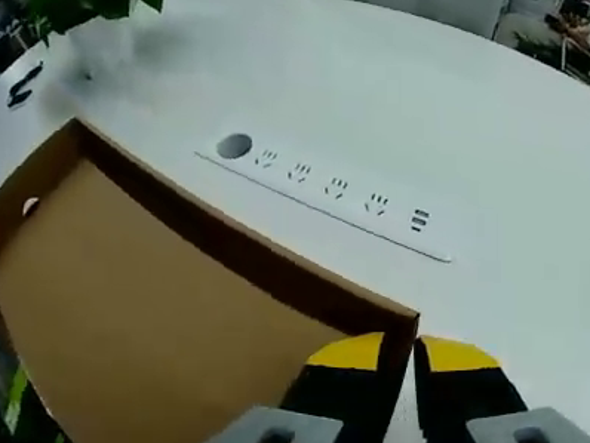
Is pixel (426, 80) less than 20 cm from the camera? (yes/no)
no
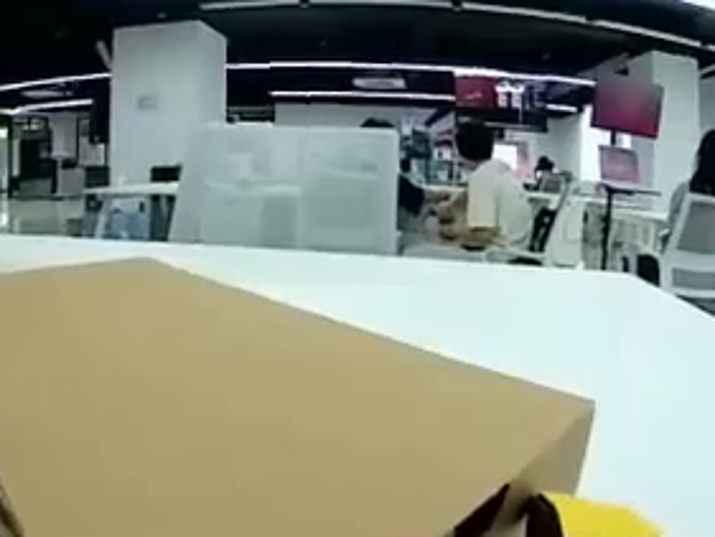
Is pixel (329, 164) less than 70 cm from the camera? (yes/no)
no
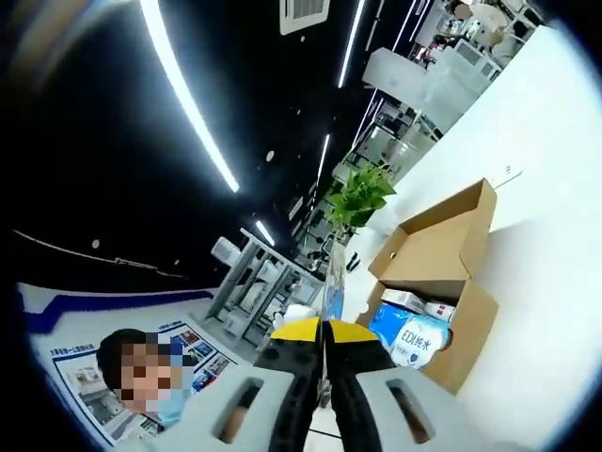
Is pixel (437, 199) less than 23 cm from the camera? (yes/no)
no
